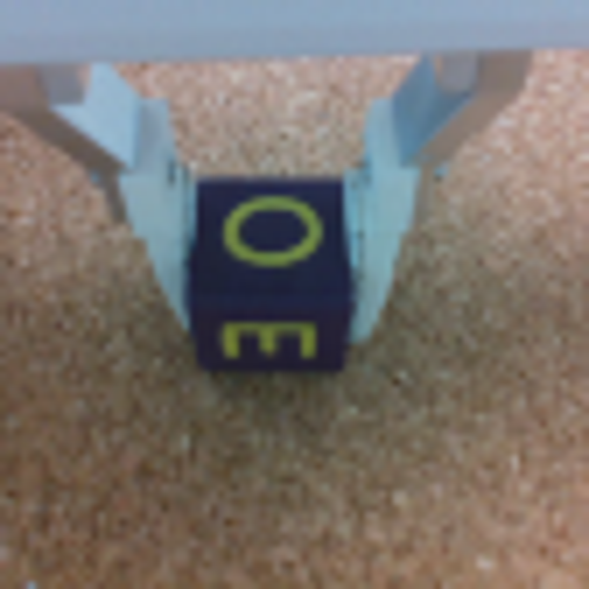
Of the spot at (501, 361) and the spot at (234, 136), which has the smaller depth?
the spot at (501, 361)
Which is nearer to the camera, would you say: the spot at (17, 241) or the spot at (269, 269)?
the spot at (269, 269)
How far does the camera sit from the spot at (487, 480)?
7 in
is the spot at (312, 115) further away than 4 in from cam
yes
At what distance from the camera does the spot at (333, 262) appear?
7 in
